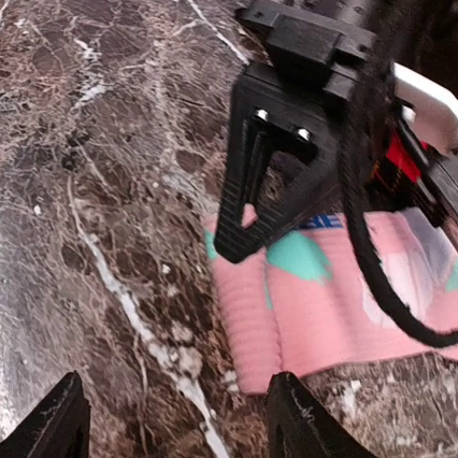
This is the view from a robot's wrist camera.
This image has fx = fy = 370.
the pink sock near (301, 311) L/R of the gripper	right
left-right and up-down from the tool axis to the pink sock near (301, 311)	right: 6 cm, down: 3 cm
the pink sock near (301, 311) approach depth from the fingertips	6 cm
